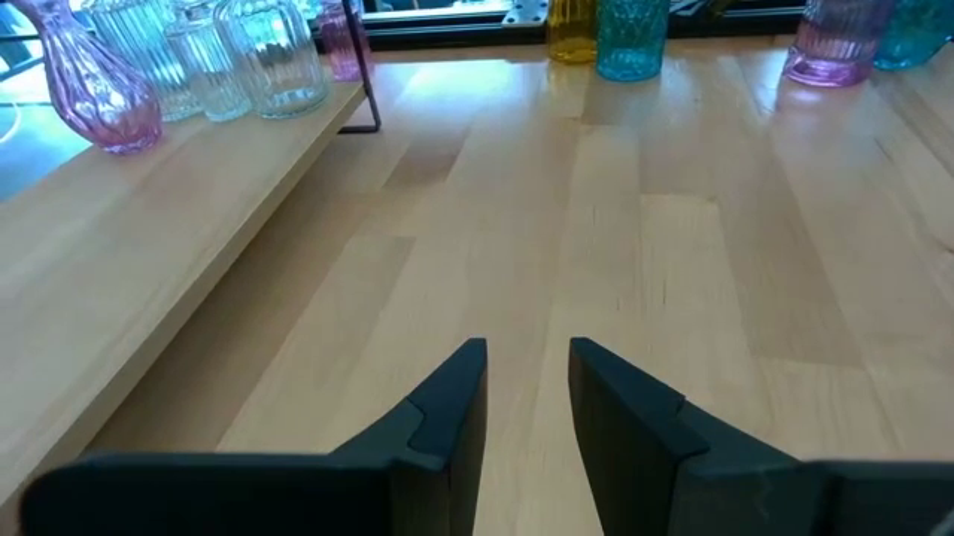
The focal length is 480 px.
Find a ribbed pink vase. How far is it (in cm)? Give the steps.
Pixel: (105, 99)
Edge pixels: (52, 102), (106, 49)
Span in pixels = sqrt((106 - 52)^2 + (102 - 49)^2) = 76 px
Real span: about 5.2 cm
Depth = focal length * real span / span in pixels = 480 * 5.2 / 76 = 32.8 cm
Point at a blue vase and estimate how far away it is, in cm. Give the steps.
Pixel: (620, 66)
Edge pixels: (599, 39), (664, 41)
Span in pixels = sqrt((664 - 599)^2 + (41 - 39)^2) = 65 px
Real span: about 5.9 cm
Depth = focal length * real span / span in pixels = 480 * 5.9 / 65 = 43.6 cm
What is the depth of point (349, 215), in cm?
34.5
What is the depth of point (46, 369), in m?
0.21
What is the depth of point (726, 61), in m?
0.46
